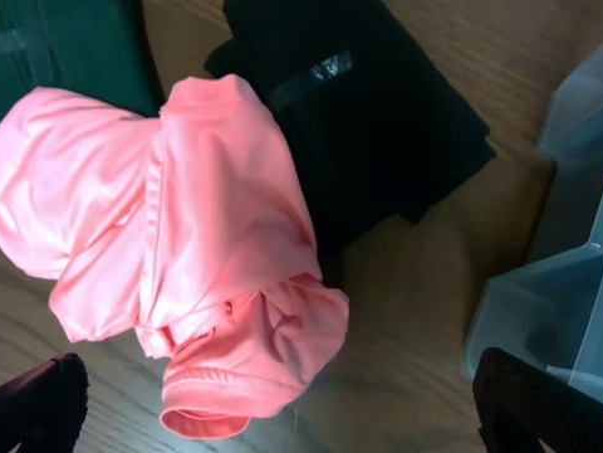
Which is at less depth: pixel [143, 393] or pixel [186, 34]?
=> Pixel [143, 393] is in front.
Let me know whether pixel [300, 42] is farther from the camera than 20 in.
=> No.
Tell me how far into the scene pixel [393, 219] sits, measured from the camera.
=> Estimated at 11.6 in.
camera to pixel [187, 316] distance pls
=> Depth: 9.1 in.
How far off is pixel [524, 295] from whoever took this picture?
=> Depth: 10.0 in.
i need the depth for pixel [97, 89]
=> Approximately 10.1 in.
